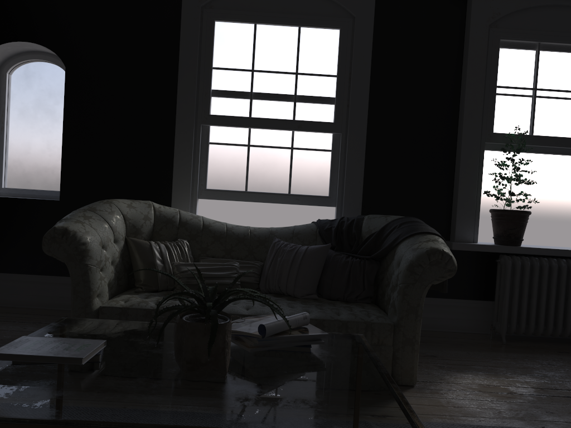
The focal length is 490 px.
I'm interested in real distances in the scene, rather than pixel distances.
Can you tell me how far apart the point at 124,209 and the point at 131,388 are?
263cm

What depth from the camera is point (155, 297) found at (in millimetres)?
3510

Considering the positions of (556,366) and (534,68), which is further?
(534,68)

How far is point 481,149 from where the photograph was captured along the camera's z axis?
4.83 meters

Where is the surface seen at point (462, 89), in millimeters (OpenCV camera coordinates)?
(1743, -1324, 4867)

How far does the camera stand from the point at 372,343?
3.31 meters

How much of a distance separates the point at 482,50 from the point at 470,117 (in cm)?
66

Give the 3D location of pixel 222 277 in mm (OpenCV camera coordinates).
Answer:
(-484, 412, 3812)

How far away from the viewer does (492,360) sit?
404cm

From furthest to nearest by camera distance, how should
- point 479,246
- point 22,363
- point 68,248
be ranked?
point 479,246 → point 68,248 → point 22,363

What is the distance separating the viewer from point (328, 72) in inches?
189

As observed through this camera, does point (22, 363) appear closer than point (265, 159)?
Yes

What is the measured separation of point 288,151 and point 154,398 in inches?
144

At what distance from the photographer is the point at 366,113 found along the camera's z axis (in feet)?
15.7

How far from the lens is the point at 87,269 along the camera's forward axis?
328 centimetres

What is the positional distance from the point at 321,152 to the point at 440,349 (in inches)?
84.0

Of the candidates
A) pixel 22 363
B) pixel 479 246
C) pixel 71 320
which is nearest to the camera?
pixel 22 363

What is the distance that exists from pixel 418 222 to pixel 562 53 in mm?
2561

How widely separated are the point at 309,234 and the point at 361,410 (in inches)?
112

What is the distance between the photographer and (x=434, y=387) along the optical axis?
3332 millimetres

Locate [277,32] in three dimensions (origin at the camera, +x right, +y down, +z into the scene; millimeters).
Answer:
(-78, -1859, 4788)

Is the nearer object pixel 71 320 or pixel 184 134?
pixel 71 320

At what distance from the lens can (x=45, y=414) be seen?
4.32ft
